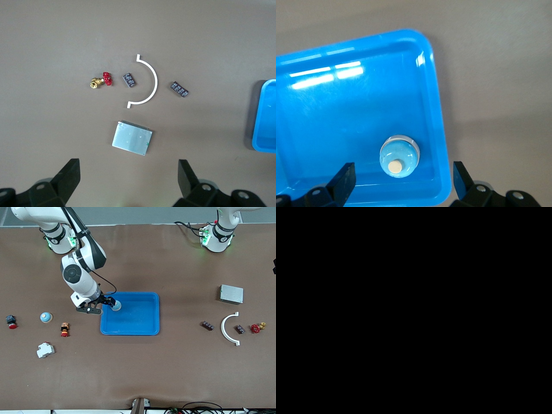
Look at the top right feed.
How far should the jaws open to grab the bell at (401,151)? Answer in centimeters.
6.1 centimeters
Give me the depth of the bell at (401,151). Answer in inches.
9.6 inches
